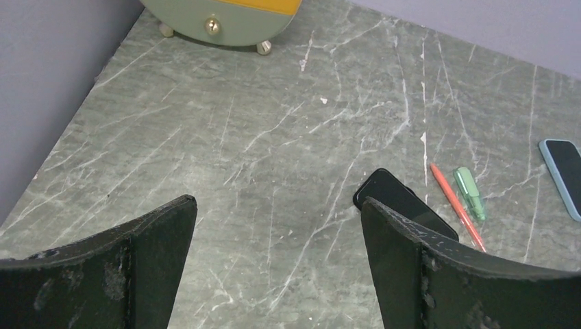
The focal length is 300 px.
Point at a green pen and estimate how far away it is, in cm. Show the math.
Pixel: (462, 175)
Opposite edges: (459, 167), (482, 220)
Span in pixels = sqrt((482 - 459)^2 + (220 - 167)^2) = 58 px
Physical span ≈ 8.5 cm
Depth = focal length * physical span / span in pixels = 300 * 8.5 / 58 = 44.0 cm
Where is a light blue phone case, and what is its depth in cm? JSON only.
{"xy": [549, 161], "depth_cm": 51.9}
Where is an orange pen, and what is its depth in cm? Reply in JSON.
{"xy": [438, 176], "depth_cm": 45.3}
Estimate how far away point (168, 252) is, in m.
0.115
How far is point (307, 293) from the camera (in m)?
0.352
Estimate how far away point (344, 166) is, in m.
0.435
